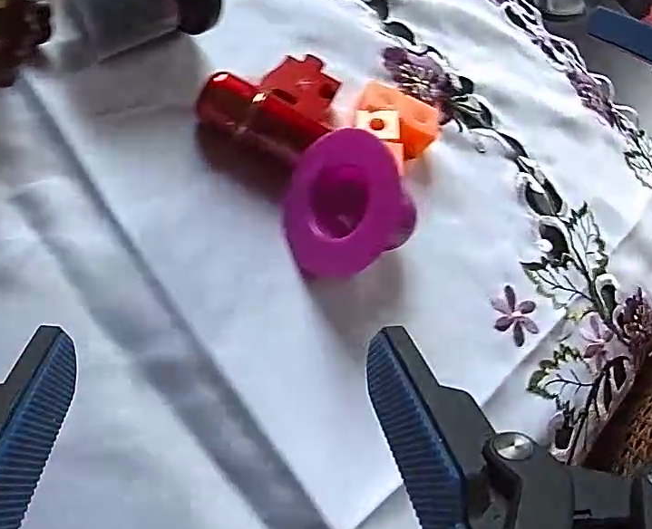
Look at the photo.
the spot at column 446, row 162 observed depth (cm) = 29
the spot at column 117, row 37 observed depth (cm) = 21
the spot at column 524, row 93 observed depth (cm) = 36
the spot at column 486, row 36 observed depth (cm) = 37
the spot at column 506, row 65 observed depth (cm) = 37
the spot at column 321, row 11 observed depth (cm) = 31
